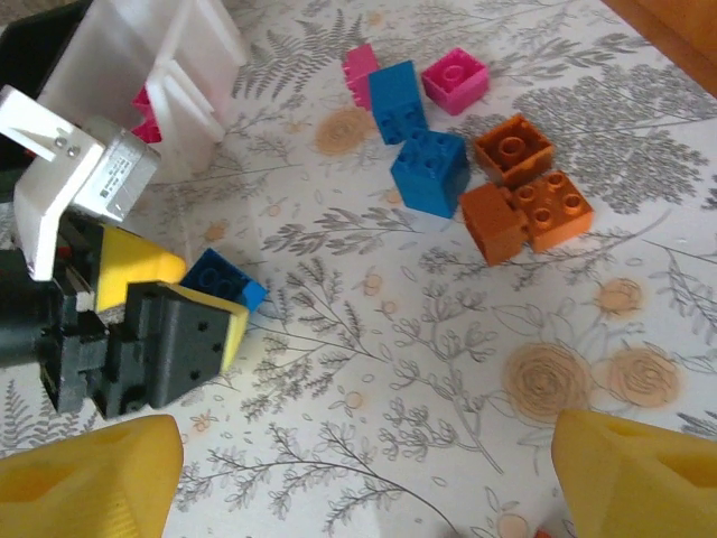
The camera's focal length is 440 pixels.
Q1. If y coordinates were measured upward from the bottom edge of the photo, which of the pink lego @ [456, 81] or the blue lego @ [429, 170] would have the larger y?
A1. the pink lego

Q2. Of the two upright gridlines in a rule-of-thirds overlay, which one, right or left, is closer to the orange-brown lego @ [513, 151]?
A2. right

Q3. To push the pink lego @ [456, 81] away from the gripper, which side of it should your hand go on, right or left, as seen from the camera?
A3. left

